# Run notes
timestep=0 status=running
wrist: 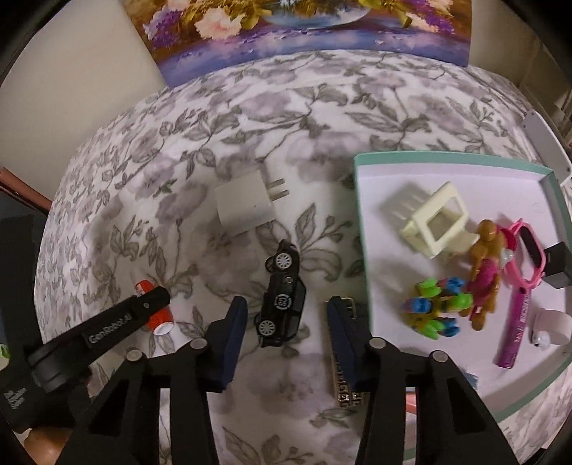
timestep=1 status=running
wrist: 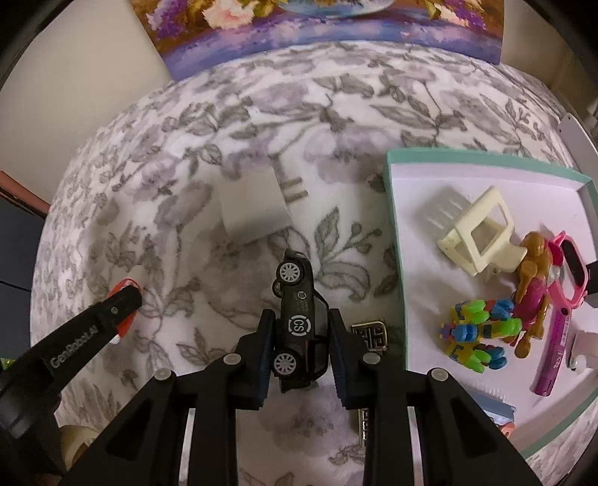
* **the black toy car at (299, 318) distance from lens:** 10.1 cm
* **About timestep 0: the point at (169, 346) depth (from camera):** 17.1 cm
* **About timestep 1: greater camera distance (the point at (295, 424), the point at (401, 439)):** the point at (295, 424)
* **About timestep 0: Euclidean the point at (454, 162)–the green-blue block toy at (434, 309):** 13.1 cm
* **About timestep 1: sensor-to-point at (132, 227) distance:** 20.2 cm
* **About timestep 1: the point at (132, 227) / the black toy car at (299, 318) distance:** 21.6 cm
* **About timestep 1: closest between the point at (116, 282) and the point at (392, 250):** the point at (392, 250)
